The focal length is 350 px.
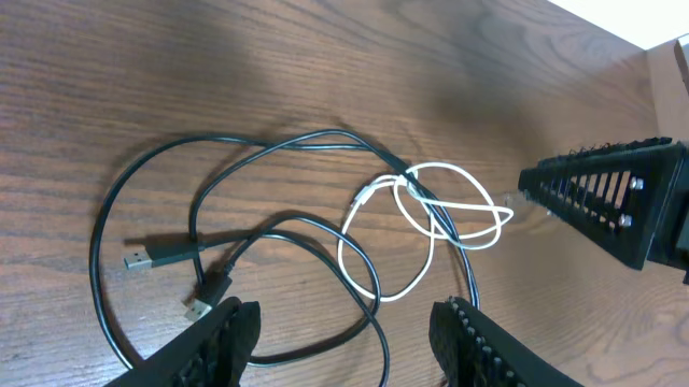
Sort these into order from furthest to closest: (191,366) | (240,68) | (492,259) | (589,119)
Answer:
(589,119), (492,259), (240,68), (191,366)

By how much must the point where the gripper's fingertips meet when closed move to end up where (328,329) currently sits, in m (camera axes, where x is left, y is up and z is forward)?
(0.014, -0.074, 0.183)

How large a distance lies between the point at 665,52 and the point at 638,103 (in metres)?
0.14

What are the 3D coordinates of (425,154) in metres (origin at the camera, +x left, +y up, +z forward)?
(-0.080, 0.041, 0.358)

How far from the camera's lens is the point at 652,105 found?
71.8cm

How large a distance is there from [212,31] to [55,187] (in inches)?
5.86

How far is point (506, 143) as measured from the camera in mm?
434

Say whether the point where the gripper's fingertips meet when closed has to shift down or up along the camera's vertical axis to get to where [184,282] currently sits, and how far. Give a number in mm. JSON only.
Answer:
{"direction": "down", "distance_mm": 24}

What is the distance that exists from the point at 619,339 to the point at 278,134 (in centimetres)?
58.6

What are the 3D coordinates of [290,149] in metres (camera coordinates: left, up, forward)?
(0.046, 0.035, 0.280)

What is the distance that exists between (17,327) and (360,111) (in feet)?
0.90

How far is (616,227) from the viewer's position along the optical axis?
195 millimetres

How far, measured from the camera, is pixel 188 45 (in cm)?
25.0

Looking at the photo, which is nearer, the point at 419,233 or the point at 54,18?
the point at 54,18

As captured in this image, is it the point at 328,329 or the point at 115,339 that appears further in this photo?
the point at 328,329

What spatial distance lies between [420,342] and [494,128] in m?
0.27

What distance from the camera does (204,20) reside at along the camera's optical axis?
25.8 cm

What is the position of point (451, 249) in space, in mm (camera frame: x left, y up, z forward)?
(-108, -58, 360)

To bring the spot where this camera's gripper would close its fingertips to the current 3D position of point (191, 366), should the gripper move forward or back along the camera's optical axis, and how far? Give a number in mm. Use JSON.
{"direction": "back", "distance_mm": 34}

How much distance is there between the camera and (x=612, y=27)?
25.31 inches

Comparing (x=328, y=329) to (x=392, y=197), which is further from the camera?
(x=392, y=197)

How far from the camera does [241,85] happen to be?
0.875ft

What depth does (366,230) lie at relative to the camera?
1.013 ft

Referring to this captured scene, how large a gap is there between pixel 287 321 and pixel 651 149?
248 mm

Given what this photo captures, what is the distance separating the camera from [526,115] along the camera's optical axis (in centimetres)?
46.5

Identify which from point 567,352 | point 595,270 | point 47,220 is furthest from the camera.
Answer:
point 595,270

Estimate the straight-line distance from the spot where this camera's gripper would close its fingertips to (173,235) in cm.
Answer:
17.5
